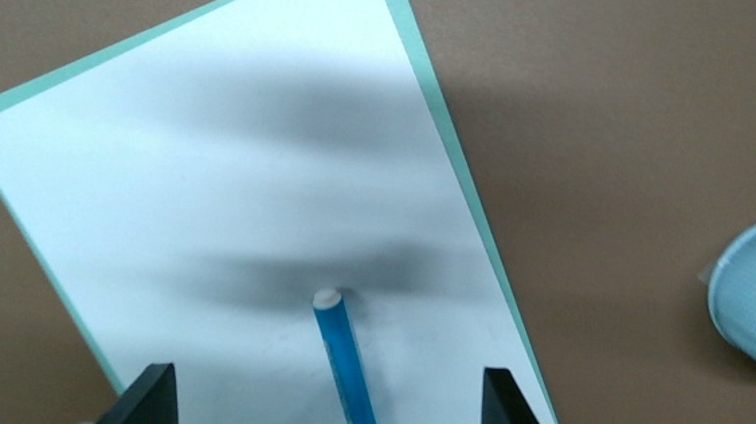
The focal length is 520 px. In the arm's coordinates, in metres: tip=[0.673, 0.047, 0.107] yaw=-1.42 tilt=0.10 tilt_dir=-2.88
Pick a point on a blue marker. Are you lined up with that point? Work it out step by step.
Blue marker: at (331, 313)
Spot straight below the gripper: (343, 262)
Error right in the image ≈ -0.006 m
Error up in the image ≈ -0.022 m
Image right, in the arm's axes = (cos(yaw), sin(yaw)) = (cos(-1.42), sin(-1.42)) = (0.150, -0.989)
Image up, in the arm's axes = (-sin(yaw), cos(yaw)) = (0.989, 0.150)
Move = error right * image right + error up * image up = -0.006 * (0.150, -0.989) + (-0.022) * (0.989, 0.150) = (-0.023, 0.003) m
Goal = tip + move = (0.673, 0.047) + (-0.023, 0.003) = (0.650, 0.050) m
Distance to move = sqrt((-0.023)^2 + 0.003^2) = 0.023 m
Lined up (within 0.02 m)? 0.023 >= 0.02, so no
